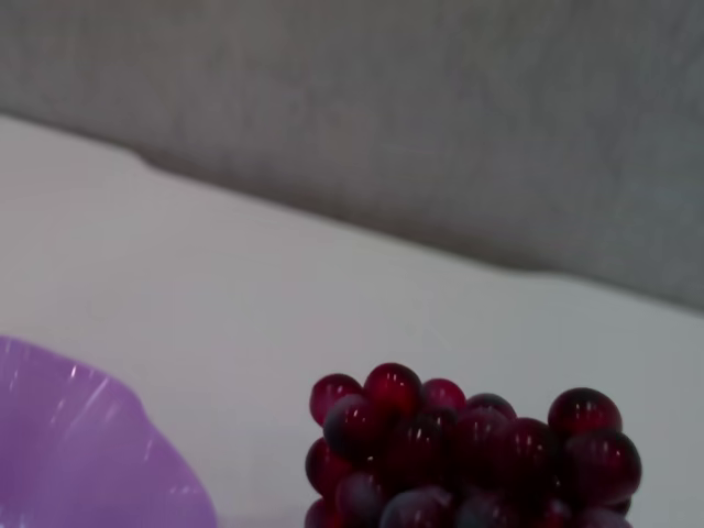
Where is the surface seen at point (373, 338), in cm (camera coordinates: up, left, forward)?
(-4.6, -0.9, 42.2)

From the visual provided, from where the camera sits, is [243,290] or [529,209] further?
[529,209]

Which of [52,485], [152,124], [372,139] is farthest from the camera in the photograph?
[152,124]

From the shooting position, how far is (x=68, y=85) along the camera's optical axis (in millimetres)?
636

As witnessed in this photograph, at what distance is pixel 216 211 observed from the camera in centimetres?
56.0

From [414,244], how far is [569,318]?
0.146 meters

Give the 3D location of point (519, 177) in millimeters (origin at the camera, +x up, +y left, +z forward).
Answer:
(67, -122, 509)

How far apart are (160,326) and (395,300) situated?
162mm

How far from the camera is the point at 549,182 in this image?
50.2 cm

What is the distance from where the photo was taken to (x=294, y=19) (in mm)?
525

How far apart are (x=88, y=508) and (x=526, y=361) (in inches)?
10.92

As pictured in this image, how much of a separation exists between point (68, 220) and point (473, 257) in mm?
318

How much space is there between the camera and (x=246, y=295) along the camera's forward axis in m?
0.446

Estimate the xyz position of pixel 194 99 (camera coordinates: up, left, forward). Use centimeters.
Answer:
(14.6, 14.5, 58.9)

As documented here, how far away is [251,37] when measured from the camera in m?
0.545

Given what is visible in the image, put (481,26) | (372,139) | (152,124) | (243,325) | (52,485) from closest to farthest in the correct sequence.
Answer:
(52,485) < (243,325) < (481,26) < (372,139) < (152,124)

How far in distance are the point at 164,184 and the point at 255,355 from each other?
27.1 cm

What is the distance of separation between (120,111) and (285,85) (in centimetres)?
17.8

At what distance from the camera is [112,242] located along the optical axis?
48.6 centimetres

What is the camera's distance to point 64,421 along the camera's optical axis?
0.824 ft

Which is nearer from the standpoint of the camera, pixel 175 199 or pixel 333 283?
pixel 333 283

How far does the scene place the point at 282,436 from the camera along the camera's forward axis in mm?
327

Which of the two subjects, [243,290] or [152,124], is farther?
[152,124]
